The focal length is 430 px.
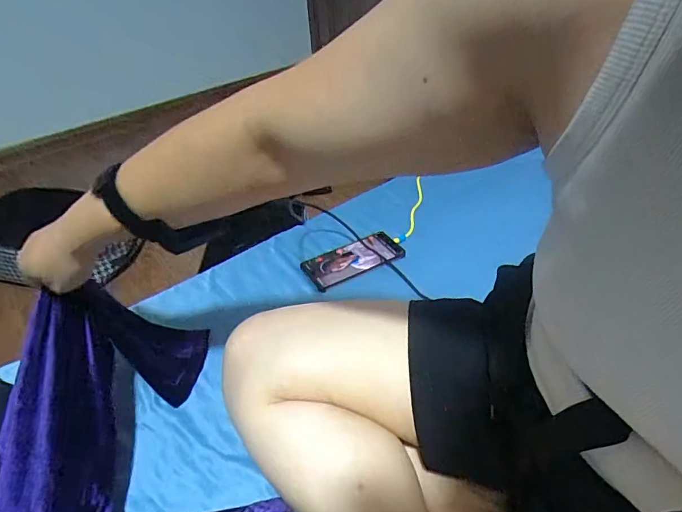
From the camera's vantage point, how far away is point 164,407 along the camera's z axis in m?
0.528

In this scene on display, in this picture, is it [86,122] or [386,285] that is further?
[86,122]

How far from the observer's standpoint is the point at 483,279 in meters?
0.778

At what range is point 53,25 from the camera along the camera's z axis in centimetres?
119.2

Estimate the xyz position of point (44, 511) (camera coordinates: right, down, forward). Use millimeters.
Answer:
(-267, 230, 394)

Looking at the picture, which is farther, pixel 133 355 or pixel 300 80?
pixel 133 355

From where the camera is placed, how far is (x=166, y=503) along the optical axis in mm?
450

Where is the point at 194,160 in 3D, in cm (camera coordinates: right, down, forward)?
(-10.9, -7.2, 32.4)

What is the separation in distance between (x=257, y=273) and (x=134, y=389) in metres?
0.274

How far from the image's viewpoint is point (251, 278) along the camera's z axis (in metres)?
0.719

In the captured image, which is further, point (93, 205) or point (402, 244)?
point (402, 244)

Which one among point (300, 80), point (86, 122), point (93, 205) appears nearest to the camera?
point (300, 80)

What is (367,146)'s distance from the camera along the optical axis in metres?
0.270

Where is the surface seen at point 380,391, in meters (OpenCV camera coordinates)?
(0.040, 0.134, 0.422)

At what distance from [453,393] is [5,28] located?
157.2cm

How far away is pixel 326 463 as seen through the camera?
366mm

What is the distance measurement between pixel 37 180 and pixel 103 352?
1.775 meters

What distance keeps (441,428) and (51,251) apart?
1.305 feet

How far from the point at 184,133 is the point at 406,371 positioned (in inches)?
11.63

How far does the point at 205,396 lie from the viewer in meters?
0.549

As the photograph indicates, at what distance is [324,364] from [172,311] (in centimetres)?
34.0

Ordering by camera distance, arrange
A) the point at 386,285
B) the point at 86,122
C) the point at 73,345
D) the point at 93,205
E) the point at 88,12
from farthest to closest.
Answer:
1. the point at 86,122
2. the point at 88,12
3. the point at 386,285
4. the point at 73,345
5. the point at 93,205

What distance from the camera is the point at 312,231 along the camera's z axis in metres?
0.791
